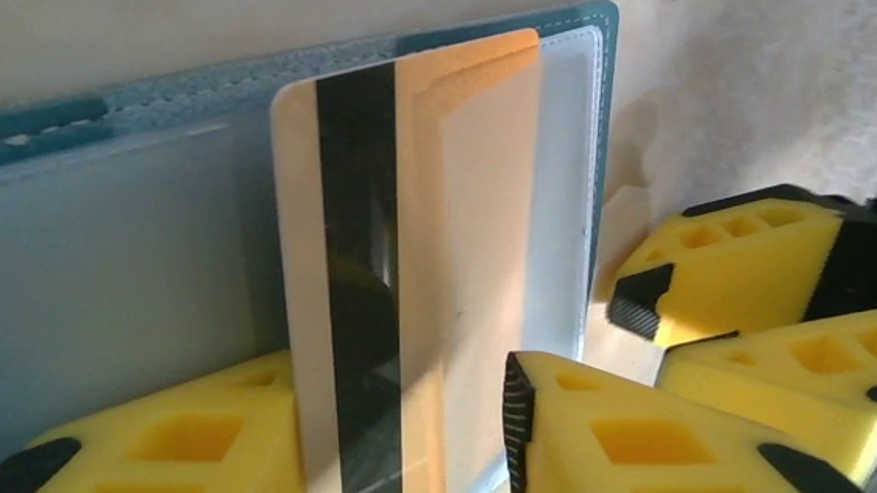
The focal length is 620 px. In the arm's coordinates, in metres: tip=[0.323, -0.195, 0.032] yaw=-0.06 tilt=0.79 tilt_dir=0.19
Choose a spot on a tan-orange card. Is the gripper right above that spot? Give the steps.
Tan-orange card: at (462, 228)
Going straight down, the gripper lands at: (417, 379)
Error right in the picture ≈ 0.012 m
Error up in the picture ≈ 0.022 m
Picture right, in the arm's axes = (cos(yaw), sin(yaw)) = (cos(-0.06), sin(-0.06)) = (0.998, -0.060)
Picture up, in the arm's axes = (-sin(yaw), cos(yaw)) = (0.060, 0.998)
Move = error right * picture right + error up * picture up = 0.012 * (0.998, -0.060) + 0.022 * (0.060, 0.998) = (0.013, 0.021) m
New position = tip + move = (0.323, -0.195) + (0.013, 0.021) = (0.336, -0.174) m
Length of the move = sqrt(0.013^2 + 0.021^2) = 0.025 m
Lined up (within 0.02 m)? 0.025 >= 0.02, so no
